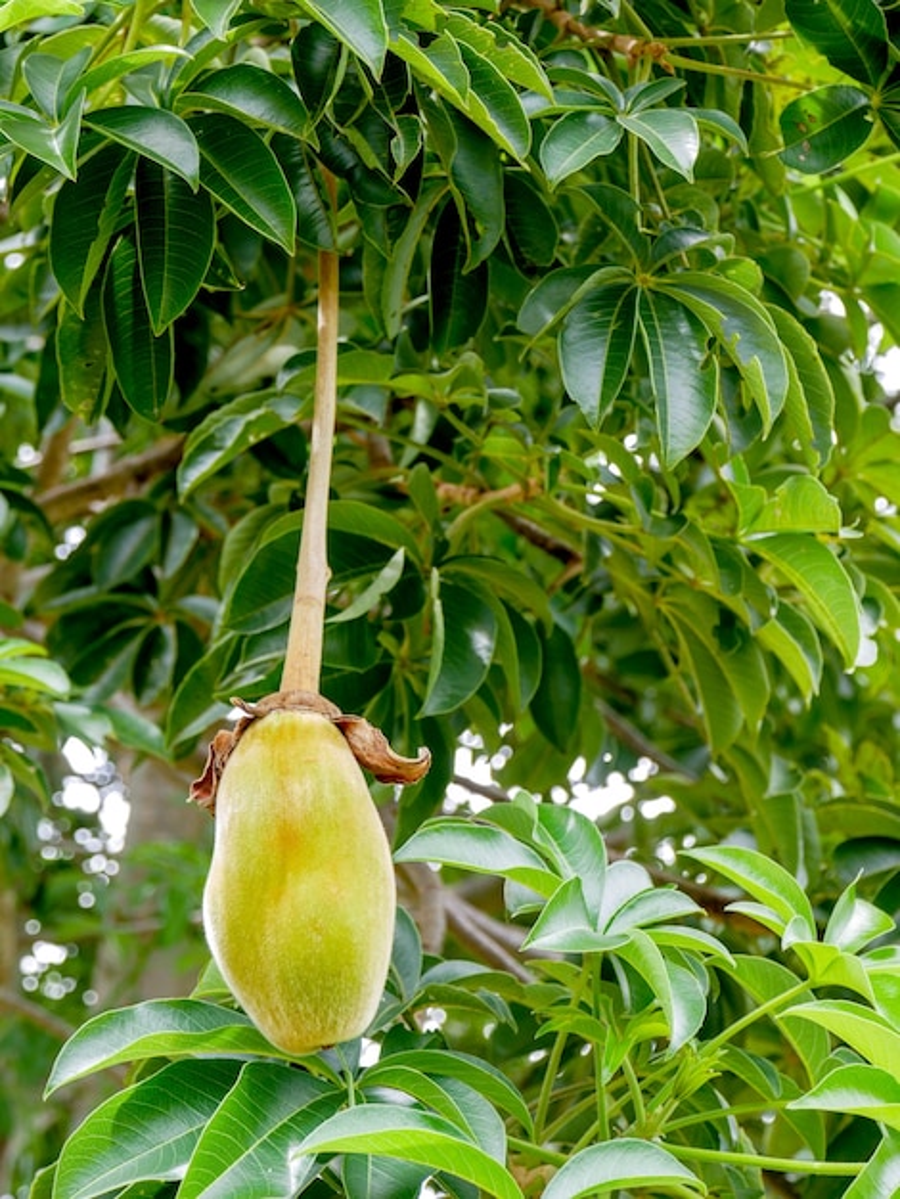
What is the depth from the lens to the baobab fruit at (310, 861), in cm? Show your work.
Opposite edges: (300, 710), (297, 1055)
True size across the line of sight ≈ 14.8 cm
Apparent size = sqrt((300 - 297)^2 + (1055 - 710)^2) = 345 px
Focal length ≈ 3030 px
Distance = focal length * true size / apparent size = 3030 * 14.8 / 345 = 130.0 cm
